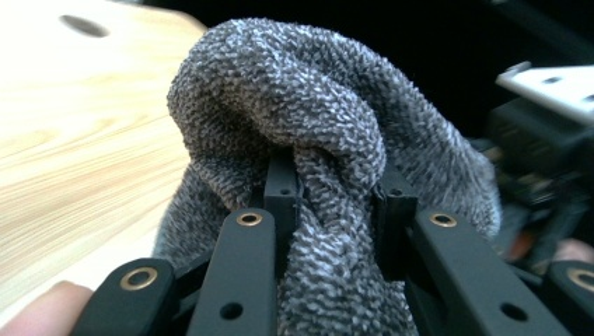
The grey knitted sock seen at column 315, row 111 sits 0.087 m from the camera.
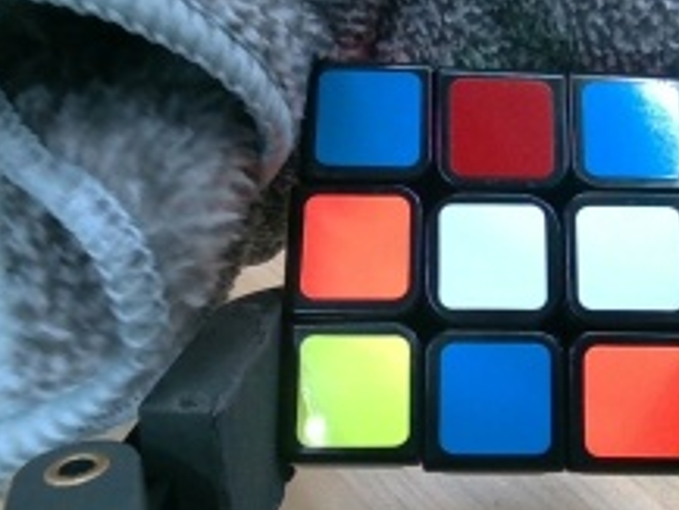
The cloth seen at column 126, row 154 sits 0.109 m from the camera.
